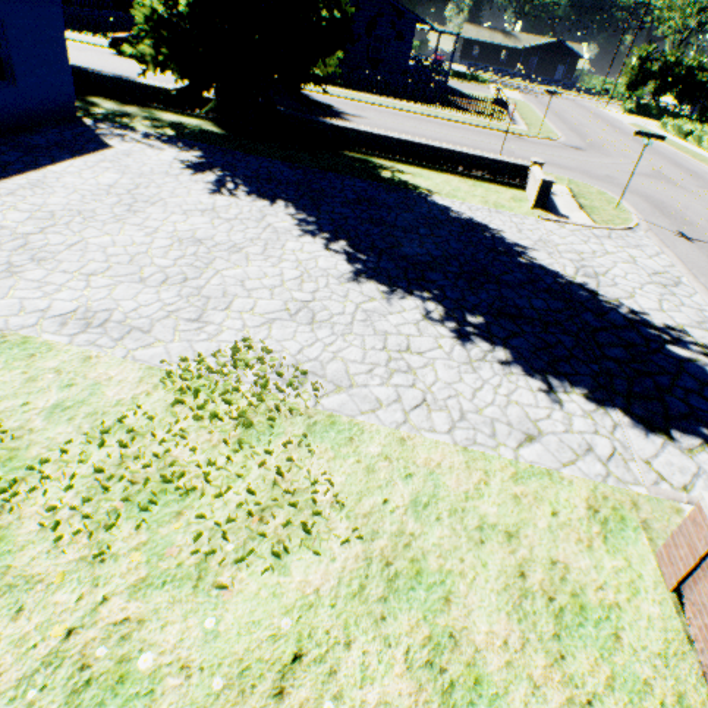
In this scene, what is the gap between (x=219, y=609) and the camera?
3937mm

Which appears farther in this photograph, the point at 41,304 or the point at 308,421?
the point at 41,304

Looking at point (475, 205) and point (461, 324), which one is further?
point (475, 205)

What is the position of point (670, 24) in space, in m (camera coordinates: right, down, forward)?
(44.35, -46.22, 60.28)

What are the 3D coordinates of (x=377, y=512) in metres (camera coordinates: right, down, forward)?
(0.24, 1.55, 4.82)

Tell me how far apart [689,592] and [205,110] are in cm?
1898

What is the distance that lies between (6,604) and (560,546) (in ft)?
15.7

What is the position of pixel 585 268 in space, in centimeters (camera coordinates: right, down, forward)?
(549, -204, 1076)

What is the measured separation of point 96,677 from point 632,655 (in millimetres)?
4158

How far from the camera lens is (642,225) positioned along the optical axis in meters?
14.6

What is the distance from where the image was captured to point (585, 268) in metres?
10.8

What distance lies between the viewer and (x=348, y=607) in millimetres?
4076

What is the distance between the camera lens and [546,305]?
8.99 m

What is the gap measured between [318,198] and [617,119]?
45.6 m

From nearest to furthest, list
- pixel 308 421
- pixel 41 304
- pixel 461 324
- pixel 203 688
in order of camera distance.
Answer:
pixel 203 688
pixel 308 421
pixel 41 304
pixel 461 324

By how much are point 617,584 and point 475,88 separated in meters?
52.7

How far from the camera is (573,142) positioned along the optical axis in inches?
1046

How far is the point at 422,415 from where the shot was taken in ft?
19.8

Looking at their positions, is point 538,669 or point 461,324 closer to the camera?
point 538,669

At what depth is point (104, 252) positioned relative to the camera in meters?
8.09

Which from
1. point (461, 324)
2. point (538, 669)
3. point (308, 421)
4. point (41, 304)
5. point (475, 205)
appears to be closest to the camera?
point (538, 669)

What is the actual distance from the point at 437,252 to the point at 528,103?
40.5 metres

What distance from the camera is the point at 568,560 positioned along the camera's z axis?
15.4 feet
